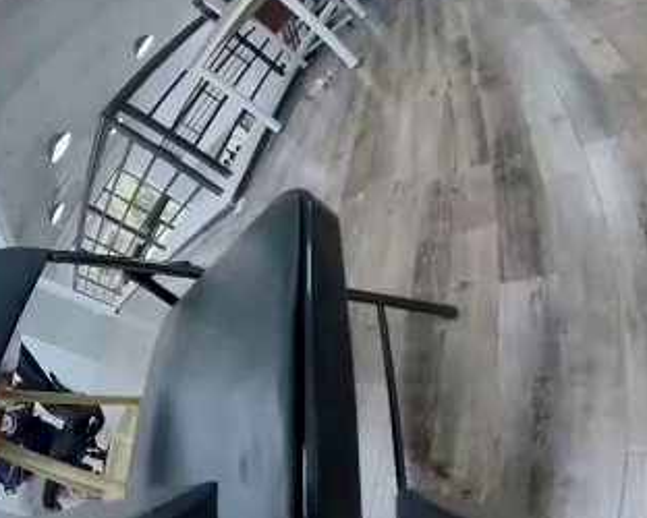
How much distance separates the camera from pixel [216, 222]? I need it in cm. approx. 220.2 cm
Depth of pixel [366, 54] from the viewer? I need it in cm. approx. 180.8 cm
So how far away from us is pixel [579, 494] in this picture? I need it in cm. approx. 27.0 cm
